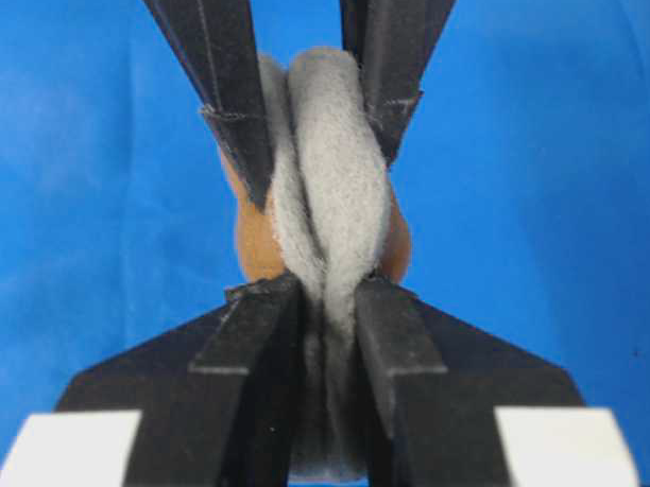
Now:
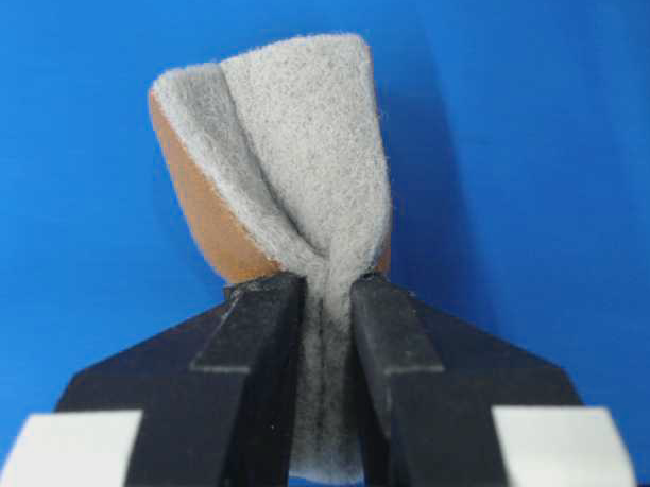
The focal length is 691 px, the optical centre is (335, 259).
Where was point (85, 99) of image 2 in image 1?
hidden
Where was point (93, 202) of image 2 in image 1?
hidden
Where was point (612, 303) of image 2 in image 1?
out of view
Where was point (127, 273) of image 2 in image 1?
hidden
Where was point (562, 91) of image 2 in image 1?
out of view
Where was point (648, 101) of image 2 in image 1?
out of view
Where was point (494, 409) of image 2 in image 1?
on the gripper
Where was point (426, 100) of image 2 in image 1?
[617, 333]
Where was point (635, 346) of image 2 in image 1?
out of view
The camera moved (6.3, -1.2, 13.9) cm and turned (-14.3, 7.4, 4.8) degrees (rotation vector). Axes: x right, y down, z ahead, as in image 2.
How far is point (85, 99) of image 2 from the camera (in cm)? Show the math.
Match in image 1: hidden, so can't triangulate
Depth by eye ≈ 18.2 cm
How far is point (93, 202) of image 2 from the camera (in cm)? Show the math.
Match in image 1: hidden, so can't triangulate
Depth by eye ≈ 17.6 cm
